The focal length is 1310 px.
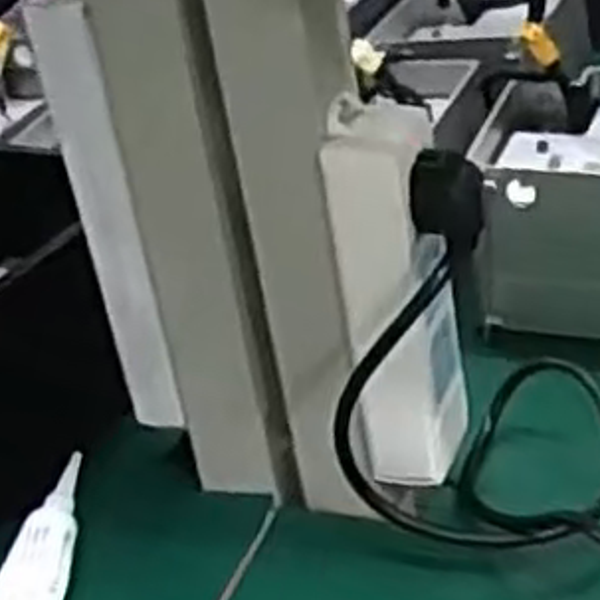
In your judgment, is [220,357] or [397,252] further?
[220,357]

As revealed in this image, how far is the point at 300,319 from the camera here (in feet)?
1.910

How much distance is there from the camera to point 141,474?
0.676 m

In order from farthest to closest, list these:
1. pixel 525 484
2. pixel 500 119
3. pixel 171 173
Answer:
pixel 500 119 → pixel 525 484 → pixel 171 173

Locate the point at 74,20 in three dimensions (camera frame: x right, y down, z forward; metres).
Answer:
(-0.091, -0.113, 0.543)

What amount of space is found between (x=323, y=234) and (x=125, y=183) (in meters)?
0.094

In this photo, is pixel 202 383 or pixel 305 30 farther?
pixel 202 383

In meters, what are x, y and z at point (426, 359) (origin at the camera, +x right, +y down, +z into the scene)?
(0.055, 0.026, 0.572)

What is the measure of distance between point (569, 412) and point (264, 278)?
18.3 centimetres

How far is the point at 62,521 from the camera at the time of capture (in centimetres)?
64.0

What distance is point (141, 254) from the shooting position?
602 mm

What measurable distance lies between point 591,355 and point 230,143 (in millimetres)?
273

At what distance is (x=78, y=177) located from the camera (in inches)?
23.14

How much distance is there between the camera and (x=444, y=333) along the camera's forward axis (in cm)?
58.9

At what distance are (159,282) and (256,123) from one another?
0.102 meters

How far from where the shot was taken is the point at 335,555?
0.607m

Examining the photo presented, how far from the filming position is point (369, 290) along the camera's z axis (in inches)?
21.90

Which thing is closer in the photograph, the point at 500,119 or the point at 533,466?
the point at 533,466

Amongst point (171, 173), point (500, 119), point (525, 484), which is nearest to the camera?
point (171, 173)

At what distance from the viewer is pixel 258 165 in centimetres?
55.2

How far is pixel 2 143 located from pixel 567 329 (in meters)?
0.371

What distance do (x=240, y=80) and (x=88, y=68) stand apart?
0.066 metres

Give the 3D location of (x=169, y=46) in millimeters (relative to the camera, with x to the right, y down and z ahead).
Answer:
(-53, -104, 544)
